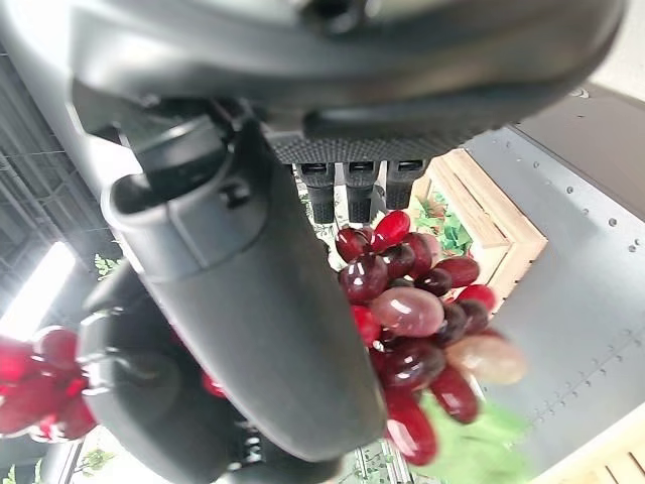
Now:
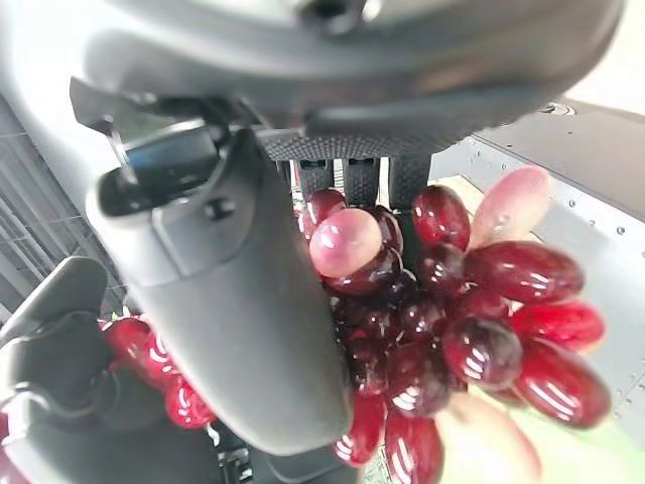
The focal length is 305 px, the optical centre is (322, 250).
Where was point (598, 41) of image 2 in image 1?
on the gripper
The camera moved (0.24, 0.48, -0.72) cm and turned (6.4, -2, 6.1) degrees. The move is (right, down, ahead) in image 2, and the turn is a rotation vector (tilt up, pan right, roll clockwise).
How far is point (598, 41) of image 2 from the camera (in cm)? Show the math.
Same point in image 1: it moves with the camera, so can't triangulate
Depth ≈ 4.8 cm
